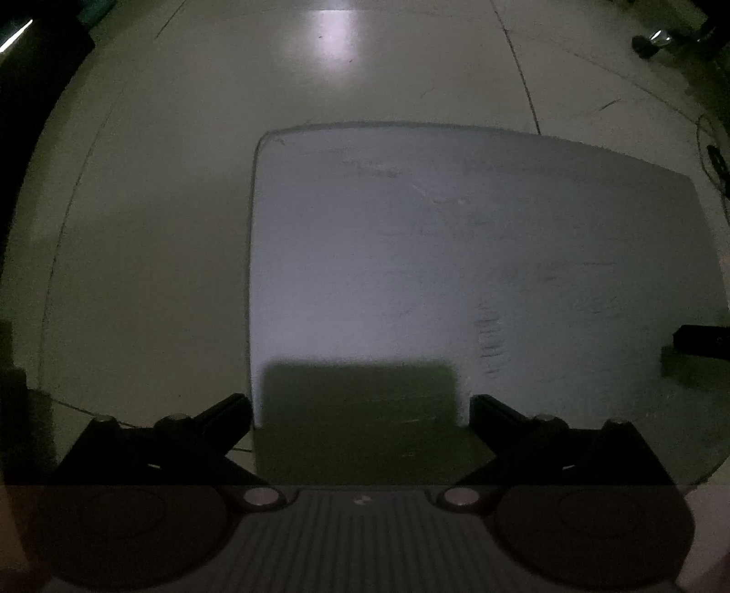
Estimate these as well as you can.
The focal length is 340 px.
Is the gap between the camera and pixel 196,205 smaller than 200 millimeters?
no

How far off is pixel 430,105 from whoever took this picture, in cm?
34.5 centimeters

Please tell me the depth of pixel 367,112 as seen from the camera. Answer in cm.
34.1 centimeters

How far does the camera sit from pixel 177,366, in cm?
30.5 centimeters

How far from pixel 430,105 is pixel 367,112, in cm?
7.8 centimeters

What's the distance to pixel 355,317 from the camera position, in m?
0.152 meters

